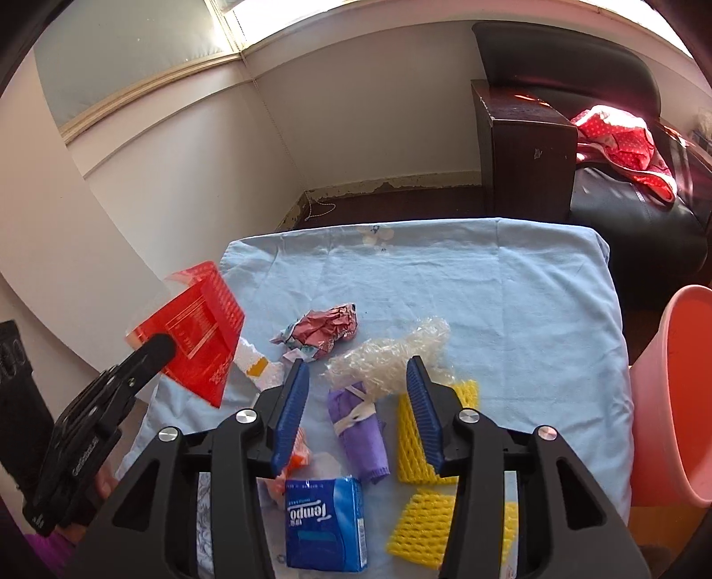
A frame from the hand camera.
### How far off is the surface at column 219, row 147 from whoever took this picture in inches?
Looks like 35.3 inches.

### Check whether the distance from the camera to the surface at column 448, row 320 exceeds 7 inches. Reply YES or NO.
YES

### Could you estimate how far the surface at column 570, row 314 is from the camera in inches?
7.8 inches from the camera.

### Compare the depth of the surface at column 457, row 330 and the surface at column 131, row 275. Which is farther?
My answer is the surface at column 131, row 275.

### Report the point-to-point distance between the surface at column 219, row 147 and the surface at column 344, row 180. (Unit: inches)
Straight line: 27.1 inches.

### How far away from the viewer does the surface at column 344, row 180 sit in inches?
It's about 54.3 inches away.

